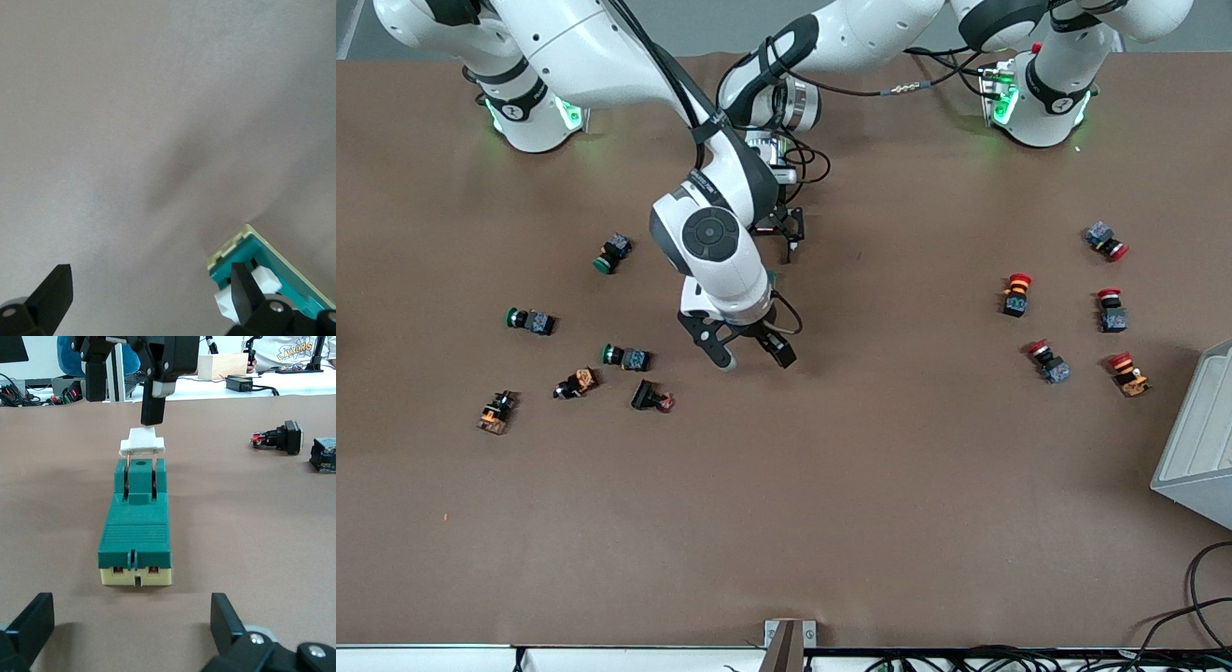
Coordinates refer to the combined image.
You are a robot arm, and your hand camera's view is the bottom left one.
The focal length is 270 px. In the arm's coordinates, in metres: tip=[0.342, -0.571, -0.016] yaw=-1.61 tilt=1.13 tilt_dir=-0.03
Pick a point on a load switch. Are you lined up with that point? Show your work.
Load switch: pixel (134, 527)
Going straight down, the gripper lands at: (132, 609)
Offset right in the image ~ 0.003 m
Offset up in the image ~ 0.036 m
Image right, in the arm's axes = (cos(yaw), sin(yaw)) = (cos(-1.61), sin(-1.61)) = (-0.039, -0.999)
Image up, in the arm's axes = (-sin(yaw), cos(yaw)) = (0.999, -0.039)
Move = offset right * image right + offset up * image up = 0.003 * (-0.039, -0.999) + 0.036 * (0.999, -0.039) = (0.036, -0.004) m
Goal = tip + move = (0.342, -0.571) + (0.036, -0.004) = (0.378, -0.575) m
Length of the move = sqrt(0.036**2 + (-0.004)**2) = 0.036 m
Lined up (within 0.02 m)? 0.036 >= 0.02, so no
